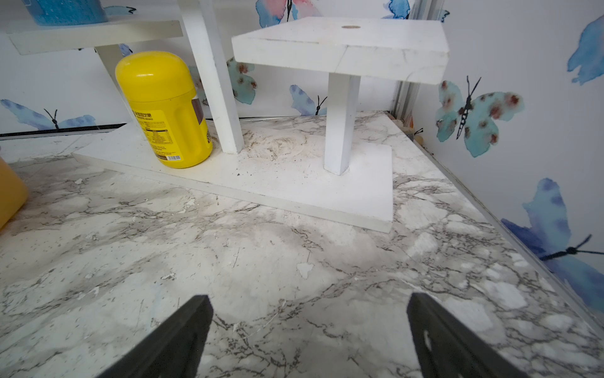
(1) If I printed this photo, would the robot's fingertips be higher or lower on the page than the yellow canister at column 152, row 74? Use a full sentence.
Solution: The robot's fingertips are lower in the photo.
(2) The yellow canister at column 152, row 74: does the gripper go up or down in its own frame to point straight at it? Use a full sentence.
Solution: For pointing at the yellow canister at column 152, row 74, the required vertical shift in the gripper frame is up.
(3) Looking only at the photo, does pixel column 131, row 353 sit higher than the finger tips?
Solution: Nope.
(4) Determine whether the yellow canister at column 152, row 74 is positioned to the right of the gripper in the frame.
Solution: Nope.
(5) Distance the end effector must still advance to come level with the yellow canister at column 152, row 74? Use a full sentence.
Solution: The gripper's remaining advance to be level with the yellow canister at column 152, row 74 is 7.1 inches.
